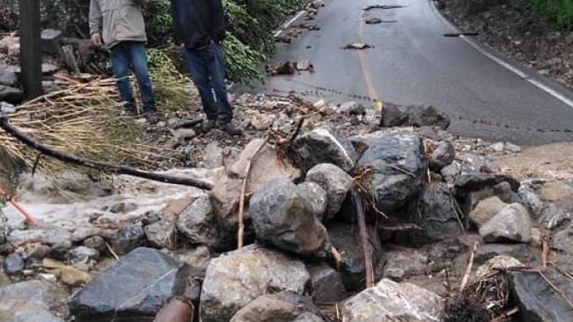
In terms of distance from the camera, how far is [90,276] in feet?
15.1

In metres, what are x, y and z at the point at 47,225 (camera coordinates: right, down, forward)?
(-1.65, 0.45, 5.36)

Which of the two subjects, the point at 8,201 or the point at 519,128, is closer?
the point at 8,201

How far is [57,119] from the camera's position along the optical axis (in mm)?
6171

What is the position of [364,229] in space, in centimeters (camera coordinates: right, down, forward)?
(45, 40, 431)

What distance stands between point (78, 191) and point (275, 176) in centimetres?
210

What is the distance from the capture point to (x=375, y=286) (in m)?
3.72

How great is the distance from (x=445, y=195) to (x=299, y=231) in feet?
4.20

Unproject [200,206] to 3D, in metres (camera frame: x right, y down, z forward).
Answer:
(-0.52, 0.28, 4.69)

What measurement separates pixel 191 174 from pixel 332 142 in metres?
2.03

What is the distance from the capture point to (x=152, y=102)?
8257 millimetres

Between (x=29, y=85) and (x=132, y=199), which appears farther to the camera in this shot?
(x=29, y=85)

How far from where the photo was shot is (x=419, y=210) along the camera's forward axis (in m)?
4.69

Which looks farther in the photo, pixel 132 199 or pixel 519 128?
pixel 519 128

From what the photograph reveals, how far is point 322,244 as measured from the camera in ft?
13.3

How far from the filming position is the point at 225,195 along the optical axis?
4484 mm

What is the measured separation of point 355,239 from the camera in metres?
4.37

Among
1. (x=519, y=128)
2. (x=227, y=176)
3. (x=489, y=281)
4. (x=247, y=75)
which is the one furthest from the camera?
(x=247, y=75)

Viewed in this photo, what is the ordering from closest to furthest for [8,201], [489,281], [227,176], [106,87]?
1. [489,281]
2. [227,176]
3. [8,201]
4. [106,87]

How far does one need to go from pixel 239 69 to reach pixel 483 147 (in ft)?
13.3

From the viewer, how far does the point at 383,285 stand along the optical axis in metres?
3.70

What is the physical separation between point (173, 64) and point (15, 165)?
13.0ft

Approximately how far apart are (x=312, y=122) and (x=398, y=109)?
1.08m
